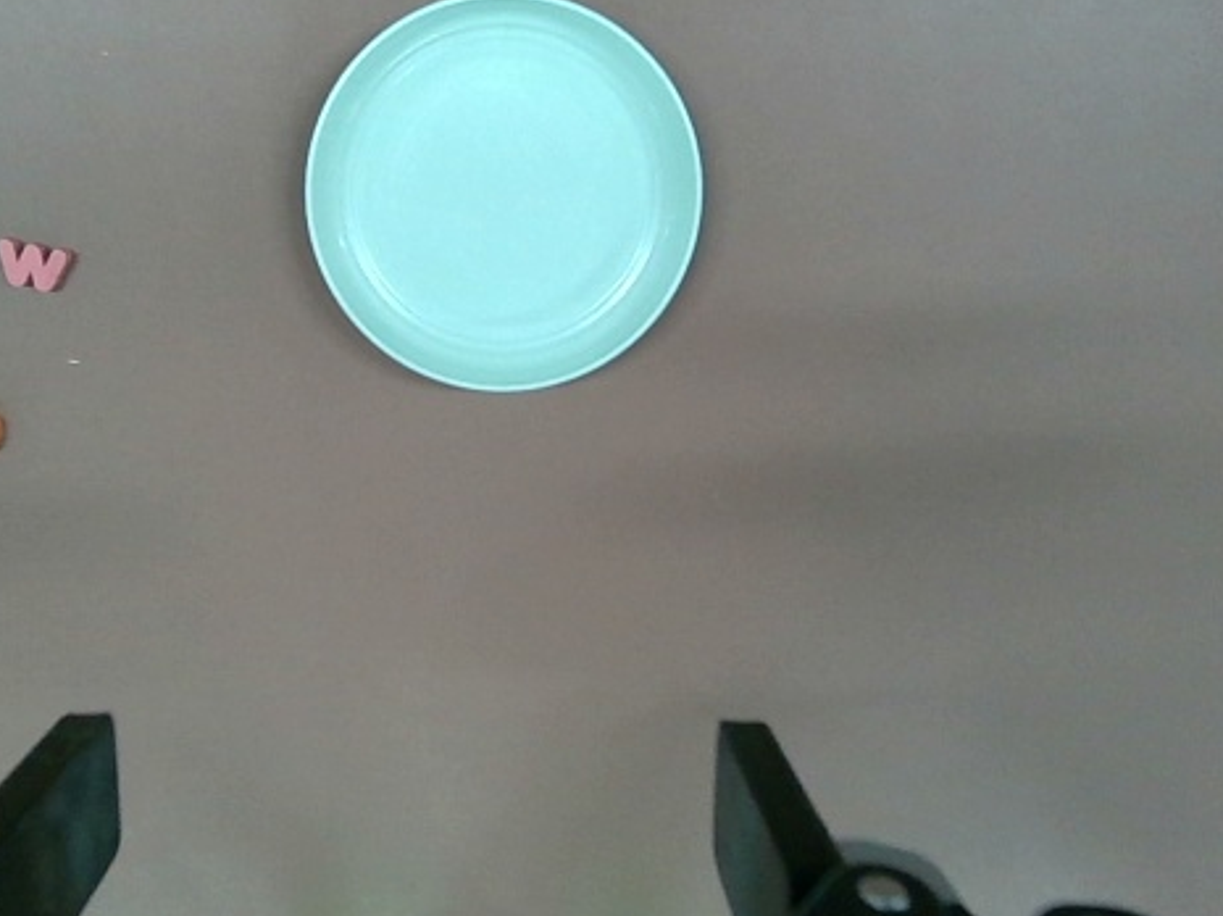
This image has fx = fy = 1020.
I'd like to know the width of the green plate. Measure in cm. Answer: 20.0 cm
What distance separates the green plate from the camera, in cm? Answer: 52.7 cm
